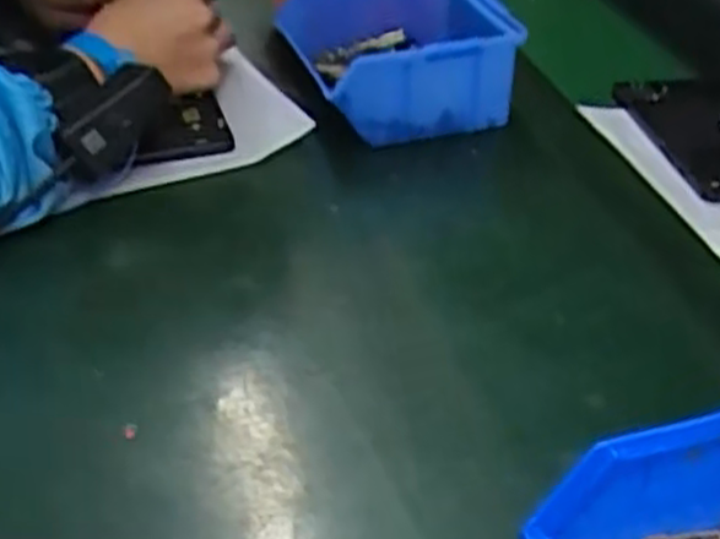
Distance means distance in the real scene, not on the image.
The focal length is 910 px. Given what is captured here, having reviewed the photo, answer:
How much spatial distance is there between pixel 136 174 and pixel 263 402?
0.679 feet

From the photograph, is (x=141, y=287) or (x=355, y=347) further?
(x=141, y=287)

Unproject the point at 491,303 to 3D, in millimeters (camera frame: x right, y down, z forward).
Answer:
(63, 16, 438)

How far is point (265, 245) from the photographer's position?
0.525 m

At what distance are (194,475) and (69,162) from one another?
0.222 metres

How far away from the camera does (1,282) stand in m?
0.489

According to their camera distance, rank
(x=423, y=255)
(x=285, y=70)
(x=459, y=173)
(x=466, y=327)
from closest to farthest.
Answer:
(x=466, y=327) → (x=423, y=255) → (x=459, y=173) → (x=285, y=70)

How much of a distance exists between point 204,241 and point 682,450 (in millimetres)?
320

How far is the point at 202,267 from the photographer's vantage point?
1.691 ft

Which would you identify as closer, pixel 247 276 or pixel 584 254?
pixel 584 254

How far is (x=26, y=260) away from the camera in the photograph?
0.500 metres

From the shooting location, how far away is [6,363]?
0.492 meters

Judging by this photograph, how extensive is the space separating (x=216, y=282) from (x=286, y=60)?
204mm

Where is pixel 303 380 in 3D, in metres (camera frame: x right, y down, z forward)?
(-0.026, 0.052, 0.423)

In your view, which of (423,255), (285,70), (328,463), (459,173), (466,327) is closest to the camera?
(328,463)

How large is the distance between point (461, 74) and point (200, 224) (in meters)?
0.182

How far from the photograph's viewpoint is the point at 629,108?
2.130 ft

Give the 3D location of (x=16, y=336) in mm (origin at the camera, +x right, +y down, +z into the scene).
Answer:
(-178, 36, 486)

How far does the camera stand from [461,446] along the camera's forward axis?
0.388 metres

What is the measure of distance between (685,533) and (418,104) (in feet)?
1.091

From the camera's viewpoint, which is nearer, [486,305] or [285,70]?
[486,305]

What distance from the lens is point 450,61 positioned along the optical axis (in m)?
0.556

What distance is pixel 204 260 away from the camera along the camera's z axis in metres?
0.524
